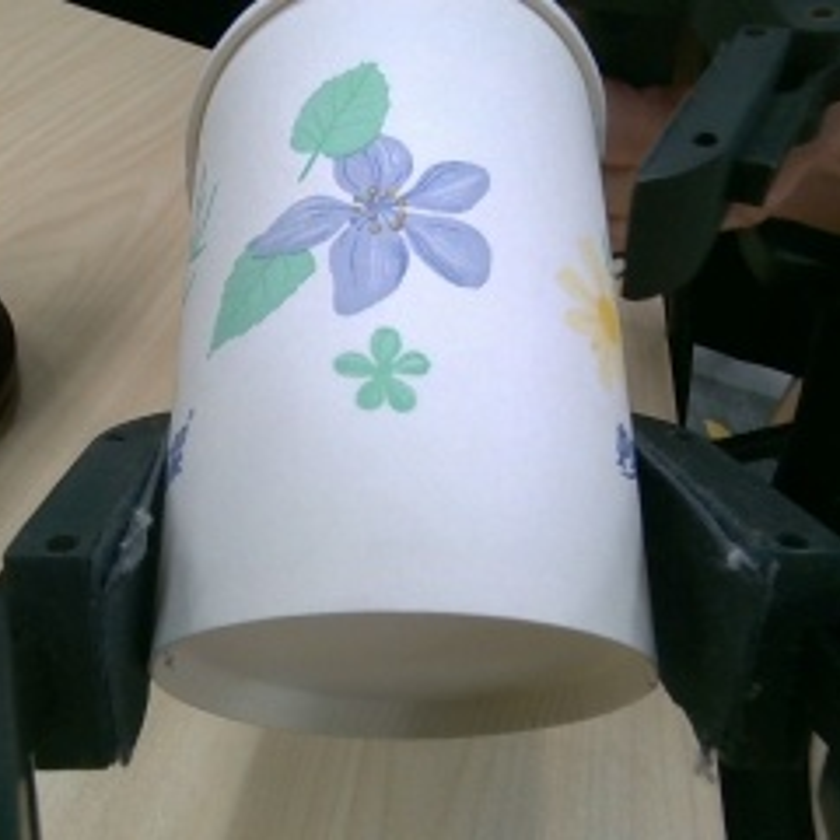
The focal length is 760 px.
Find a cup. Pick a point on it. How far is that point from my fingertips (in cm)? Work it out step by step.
Where the fingertips would meet: pixel (384, 470), depth ≈ 11.4 cm
Cup: pixel (404, 582), depth ≈ 6.1 cm
Ahead = object depth - fingertip depth = 6.1 - 11.4 = -5.3 cm
Right of the fingertips ≈ -0.3 cm
Down from the fingertips ≈ 0.6 cm
Distance = √(ahead² + right² + down²) = √((-5.3)² + (-0.3)² + 0.6²) = 5.3 cm
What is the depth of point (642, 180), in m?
0.10
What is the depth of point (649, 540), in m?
0.08
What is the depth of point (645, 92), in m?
0.18
